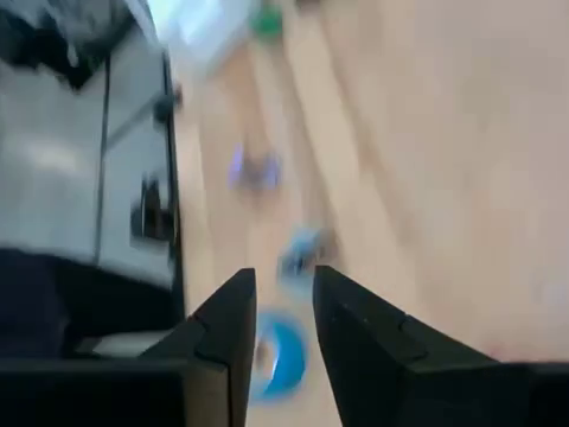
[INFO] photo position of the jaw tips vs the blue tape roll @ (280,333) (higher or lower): higher
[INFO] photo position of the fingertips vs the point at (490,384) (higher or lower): higher
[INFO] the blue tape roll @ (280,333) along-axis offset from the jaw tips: 15 cm
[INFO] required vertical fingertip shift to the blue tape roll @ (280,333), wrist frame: down: 13 cm
